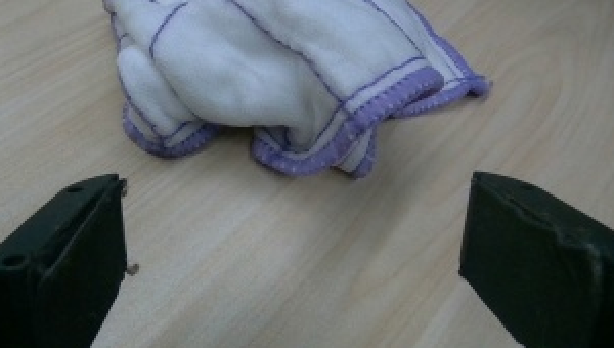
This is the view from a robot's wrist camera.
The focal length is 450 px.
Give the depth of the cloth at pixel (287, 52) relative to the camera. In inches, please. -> 5.5 inches
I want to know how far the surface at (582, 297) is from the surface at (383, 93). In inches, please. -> 3.0 inches
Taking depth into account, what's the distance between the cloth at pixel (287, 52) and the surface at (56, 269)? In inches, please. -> 3.9 inches
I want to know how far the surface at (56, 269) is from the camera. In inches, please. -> 2.5 inches
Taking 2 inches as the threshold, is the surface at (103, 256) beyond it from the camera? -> yes
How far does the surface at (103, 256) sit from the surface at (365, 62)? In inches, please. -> 3.5 inches
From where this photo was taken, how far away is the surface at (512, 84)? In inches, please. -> 8.7 inches
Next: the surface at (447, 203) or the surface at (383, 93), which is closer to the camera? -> the surface at (383, 93)
